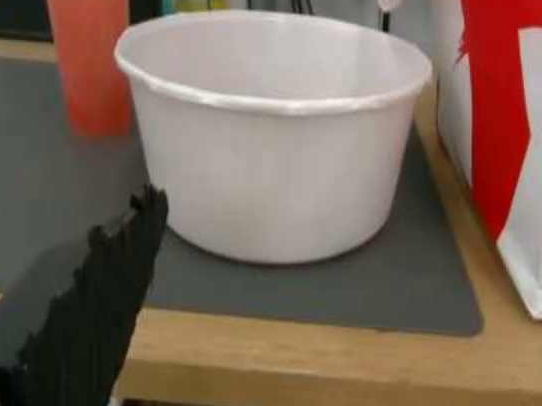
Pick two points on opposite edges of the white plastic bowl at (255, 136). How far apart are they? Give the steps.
True size ≈ 17.6 cm
Endpoints: (139, 127), (404, 148)
Size in pixels = sqrt((404 - 139)^2 + (148 - 127)^2) = 266 px
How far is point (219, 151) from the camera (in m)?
0.283
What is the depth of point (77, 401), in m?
0.090
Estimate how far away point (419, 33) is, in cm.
277.0
